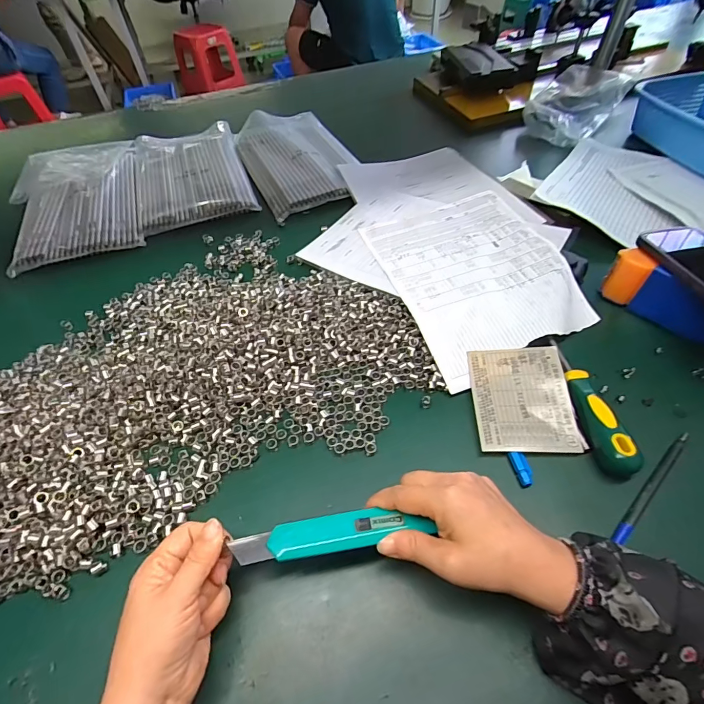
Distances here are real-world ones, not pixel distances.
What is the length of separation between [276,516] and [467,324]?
0.276 m

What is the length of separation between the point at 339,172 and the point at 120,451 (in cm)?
54.6

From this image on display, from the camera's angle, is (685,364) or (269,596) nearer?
(269,596)

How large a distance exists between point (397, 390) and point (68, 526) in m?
0.313

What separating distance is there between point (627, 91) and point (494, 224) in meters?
0.564

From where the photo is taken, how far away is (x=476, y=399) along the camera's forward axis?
39.5 centimetres

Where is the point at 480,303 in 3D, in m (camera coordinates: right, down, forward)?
(0.148, -0.056, 0.460)

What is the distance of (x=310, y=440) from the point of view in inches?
15.07

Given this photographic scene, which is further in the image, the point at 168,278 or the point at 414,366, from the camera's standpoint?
the point at 168,278

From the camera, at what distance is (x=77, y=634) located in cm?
30.2

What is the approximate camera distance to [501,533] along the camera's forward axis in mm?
256

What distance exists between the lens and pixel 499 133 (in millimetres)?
855

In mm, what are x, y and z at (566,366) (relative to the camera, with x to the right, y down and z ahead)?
(223, 15, 416)

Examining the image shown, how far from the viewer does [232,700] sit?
0.887 feet

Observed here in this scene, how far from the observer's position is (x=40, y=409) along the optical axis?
1.314 feet

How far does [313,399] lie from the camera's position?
1.341ft

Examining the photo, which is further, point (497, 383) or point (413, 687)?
point (497, 383)

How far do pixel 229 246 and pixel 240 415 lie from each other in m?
0.292

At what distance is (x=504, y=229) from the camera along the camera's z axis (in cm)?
53.8

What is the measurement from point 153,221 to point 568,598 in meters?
0.687

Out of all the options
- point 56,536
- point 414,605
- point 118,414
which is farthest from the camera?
point 118,414

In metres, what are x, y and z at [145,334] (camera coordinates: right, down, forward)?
(-0.249, -0.021, 0.483)

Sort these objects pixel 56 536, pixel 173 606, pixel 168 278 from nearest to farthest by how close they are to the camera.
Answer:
pixel 173 606 < pixel 56 536 < pixel 168 278
